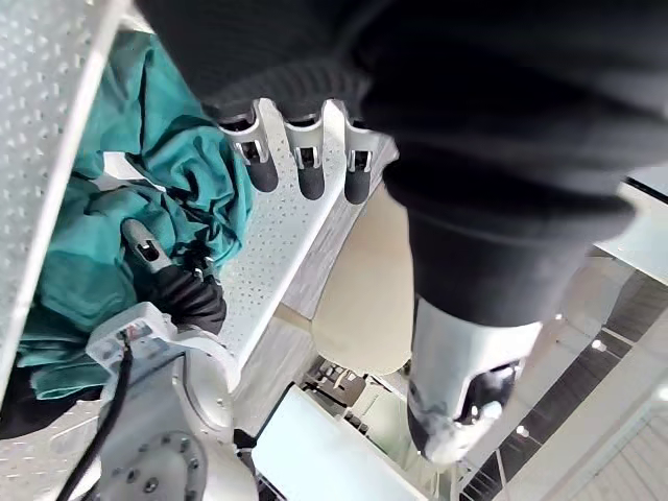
[request] How far away does the point at (106, 308) sit from the point where this was shot?
[reply] about 21.5 centimetres
[request] Depth comparison between the point at (49, 344) and the point at (505, 327): which is farther?
[reply] the point at (49, 344)
[request] Estimate, in the real 3D scene, the distance from the point at (220, 76) to the point at (32, 324).
[reply] about 22.5 centimetres
[request] i need the depth for the point at (272, 74)
[reply] about 6.4 centimetres
